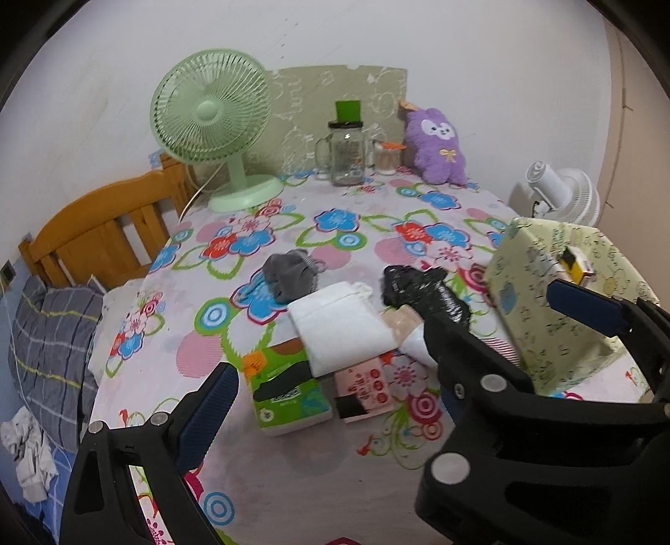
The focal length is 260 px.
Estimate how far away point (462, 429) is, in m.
0.047
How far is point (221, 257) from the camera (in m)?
0.347
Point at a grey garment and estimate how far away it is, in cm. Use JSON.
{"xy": [289, 273], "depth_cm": 25.4}
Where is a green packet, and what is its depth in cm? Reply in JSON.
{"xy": [301, 407], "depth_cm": 16.9}
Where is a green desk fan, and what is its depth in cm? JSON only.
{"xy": [210, 107], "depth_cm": 28.3}
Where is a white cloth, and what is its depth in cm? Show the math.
Position in the image: (336, 320)
Endpoints: (302, 340), (375, 311)
Size in the image = sqrt((375 - 302)^2 + (340 - 311)^2) = 79 px
True size ≈ 6.6 cm
Depth = focal length * true size / size in the image = 260 * 6.6 / 79 = 21.7 cm
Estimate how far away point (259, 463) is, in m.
0.156
